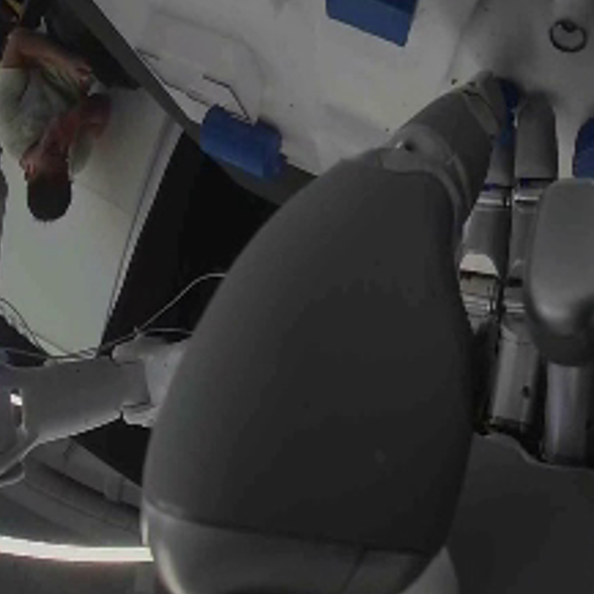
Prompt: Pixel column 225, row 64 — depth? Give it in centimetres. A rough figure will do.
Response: Around 16cm.

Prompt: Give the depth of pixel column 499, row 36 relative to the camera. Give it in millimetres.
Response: I'd estimate 80mm.

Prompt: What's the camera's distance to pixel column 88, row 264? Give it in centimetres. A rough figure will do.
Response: Approximately 165cm.

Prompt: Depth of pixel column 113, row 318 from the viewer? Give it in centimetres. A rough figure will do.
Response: Depth: 169cm.

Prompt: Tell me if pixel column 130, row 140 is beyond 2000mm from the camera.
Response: no

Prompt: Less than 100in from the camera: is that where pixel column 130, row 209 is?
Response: yes

